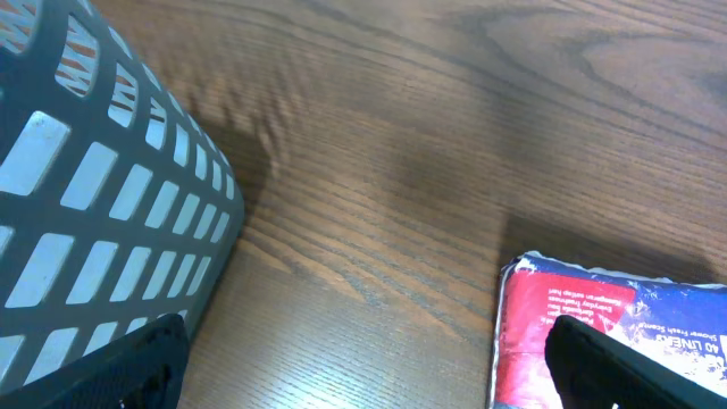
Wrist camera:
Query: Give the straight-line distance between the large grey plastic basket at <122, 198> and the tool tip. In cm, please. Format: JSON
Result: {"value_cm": 11.9}
